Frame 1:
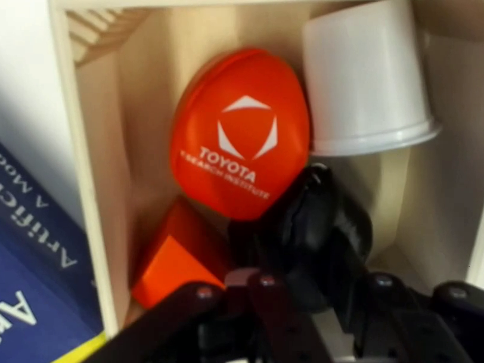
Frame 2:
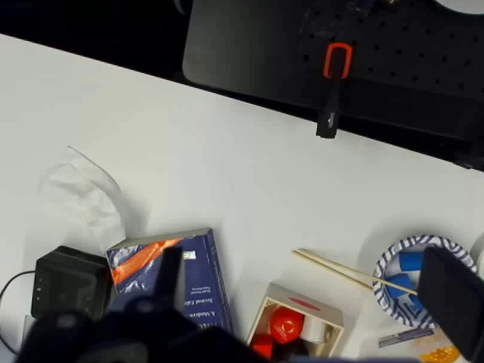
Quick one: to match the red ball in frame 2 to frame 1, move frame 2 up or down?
up
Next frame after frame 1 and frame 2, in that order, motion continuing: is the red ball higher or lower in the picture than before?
lower
